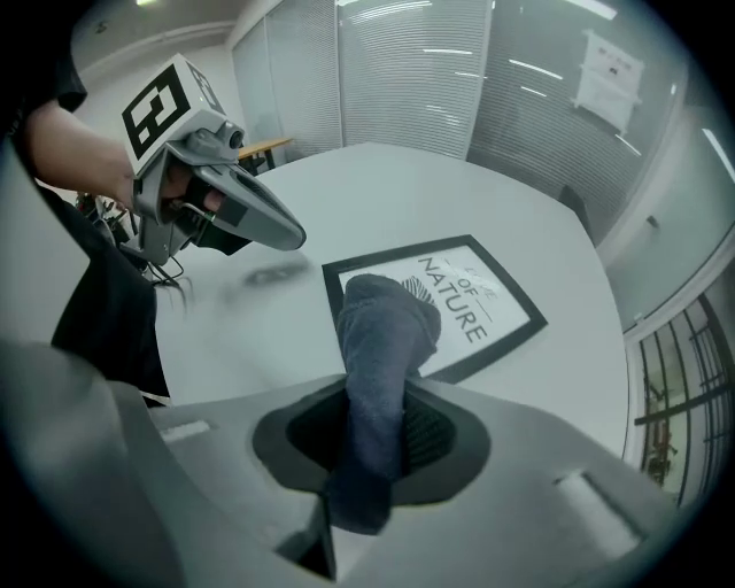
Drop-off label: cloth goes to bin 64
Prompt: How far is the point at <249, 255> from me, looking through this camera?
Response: The camera is 0.214m from the point at <249, 255>.

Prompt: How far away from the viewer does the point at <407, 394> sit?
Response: Its depth is about 0.080m.

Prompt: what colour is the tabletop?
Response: White

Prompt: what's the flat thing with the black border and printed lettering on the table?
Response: It's a framed print with text that includes "OF NATURE".

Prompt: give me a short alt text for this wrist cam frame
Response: Gripper holding a cloth over a framed print

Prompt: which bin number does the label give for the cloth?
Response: The label says the cloth goes to bin 64.

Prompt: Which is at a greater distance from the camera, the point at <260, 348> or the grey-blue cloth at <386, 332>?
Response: Farther: the point at <260, 348>

